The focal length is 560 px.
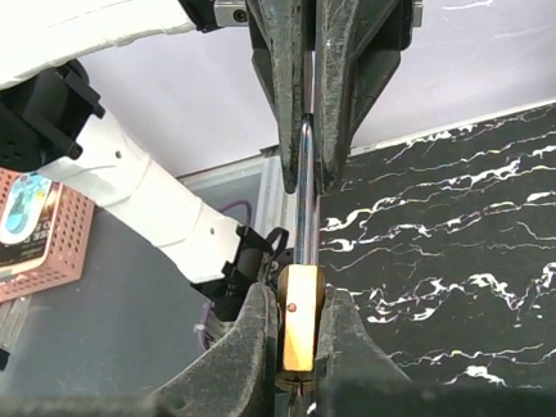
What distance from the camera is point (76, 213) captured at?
3.165ft

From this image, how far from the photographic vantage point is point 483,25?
0.69 meters

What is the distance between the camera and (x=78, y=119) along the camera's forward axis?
1.542 feet

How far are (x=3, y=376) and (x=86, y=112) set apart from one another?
0.57 m

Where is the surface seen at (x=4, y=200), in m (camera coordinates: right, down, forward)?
(-0.488, -0.012, 1.055)

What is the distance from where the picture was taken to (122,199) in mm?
509

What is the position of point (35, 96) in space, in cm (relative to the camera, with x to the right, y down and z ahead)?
(-17.8, -8.2, 43.5)

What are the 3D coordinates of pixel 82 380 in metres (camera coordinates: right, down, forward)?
(-0.265, 0.237, 0.784)

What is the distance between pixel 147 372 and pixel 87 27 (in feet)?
1.66

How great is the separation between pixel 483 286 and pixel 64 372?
58.8 cm

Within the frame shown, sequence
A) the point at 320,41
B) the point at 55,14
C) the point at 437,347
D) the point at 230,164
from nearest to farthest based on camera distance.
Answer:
the point at 320,41 < the point at 55,14 < the point at 437,347 < the point at 230,164

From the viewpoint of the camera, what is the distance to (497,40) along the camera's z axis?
70.0cm

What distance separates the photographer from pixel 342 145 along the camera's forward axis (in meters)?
0.16

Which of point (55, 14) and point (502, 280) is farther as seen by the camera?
point (502, 280)

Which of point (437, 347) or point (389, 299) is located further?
point (389, 299)

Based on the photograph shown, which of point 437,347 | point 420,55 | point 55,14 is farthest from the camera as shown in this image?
point 420,55

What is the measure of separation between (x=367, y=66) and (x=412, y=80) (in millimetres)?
597

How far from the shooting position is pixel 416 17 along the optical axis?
20.7cm

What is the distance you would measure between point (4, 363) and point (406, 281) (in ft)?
2.07

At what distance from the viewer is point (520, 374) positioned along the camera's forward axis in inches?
20.12

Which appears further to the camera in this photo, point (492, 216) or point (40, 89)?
point (492, 216)

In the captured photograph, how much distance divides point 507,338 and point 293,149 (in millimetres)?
467

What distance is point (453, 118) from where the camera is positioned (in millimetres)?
804
